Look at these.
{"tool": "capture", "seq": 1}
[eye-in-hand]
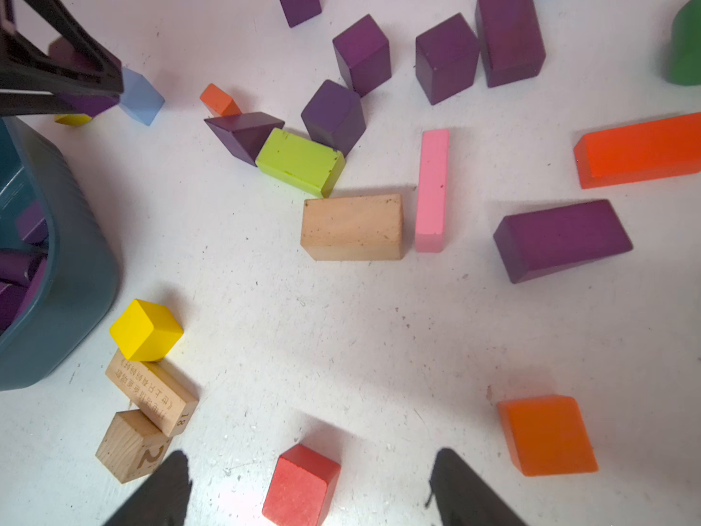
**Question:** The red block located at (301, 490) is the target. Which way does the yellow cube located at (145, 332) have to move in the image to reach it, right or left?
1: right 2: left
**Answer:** 1

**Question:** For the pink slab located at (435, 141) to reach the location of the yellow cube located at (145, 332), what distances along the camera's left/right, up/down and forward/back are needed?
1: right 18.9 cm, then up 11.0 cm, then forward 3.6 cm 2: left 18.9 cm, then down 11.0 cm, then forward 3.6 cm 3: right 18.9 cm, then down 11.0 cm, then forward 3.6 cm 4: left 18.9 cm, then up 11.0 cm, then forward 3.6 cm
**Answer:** 2

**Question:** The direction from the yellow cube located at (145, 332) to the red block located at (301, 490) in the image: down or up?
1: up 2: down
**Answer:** 2

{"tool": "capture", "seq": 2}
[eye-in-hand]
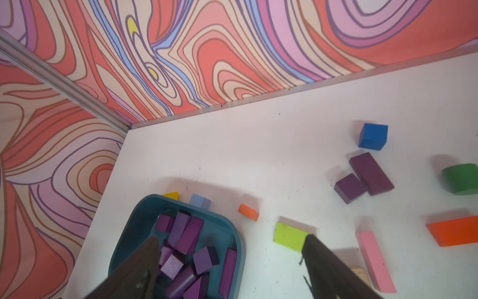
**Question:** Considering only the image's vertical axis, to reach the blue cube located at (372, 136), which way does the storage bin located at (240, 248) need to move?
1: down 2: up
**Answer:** 2

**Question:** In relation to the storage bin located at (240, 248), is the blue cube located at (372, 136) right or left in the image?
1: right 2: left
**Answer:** 1

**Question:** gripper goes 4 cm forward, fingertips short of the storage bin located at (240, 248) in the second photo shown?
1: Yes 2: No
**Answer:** 1

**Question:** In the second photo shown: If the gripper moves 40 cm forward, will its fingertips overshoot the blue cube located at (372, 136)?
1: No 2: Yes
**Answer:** 2

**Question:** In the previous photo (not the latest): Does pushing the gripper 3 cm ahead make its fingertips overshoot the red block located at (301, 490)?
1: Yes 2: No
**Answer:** 2

